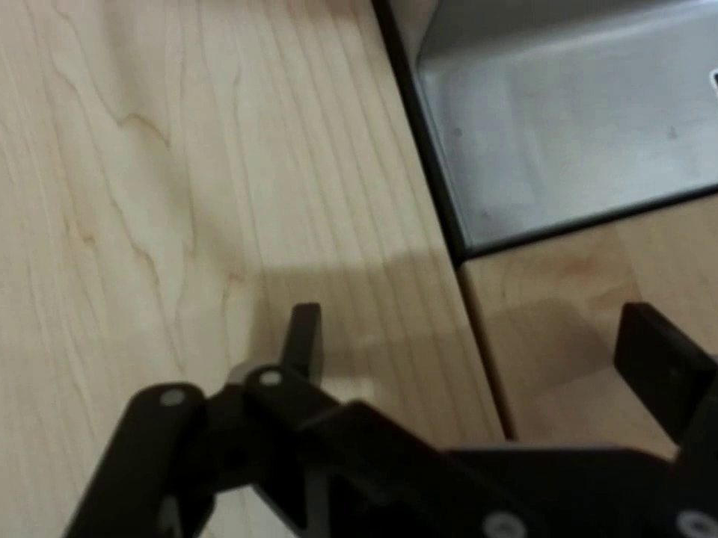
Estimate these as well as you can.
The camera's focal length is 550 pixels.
**Question:** What's the depth of the spot at pixel (167, 159) in this frame?
**Answer:** 0.182 m

**Question:** Find the real distance, not the image one, between the spot at pixel (167, 159) and the door panel at (113, 223).
**Answer:** 0.027 m

**Question:** How far into the scene is the door panel at (113, 223), counting from the camera?
**Answer:** 0.178 m

**Question:** The spot at pixel (323, 285) — depth?
**Answer:** 0.172 m

**Question:** Distance of the spot at pixel (179, 63) from the lens?
**Answer:** 0.189 m

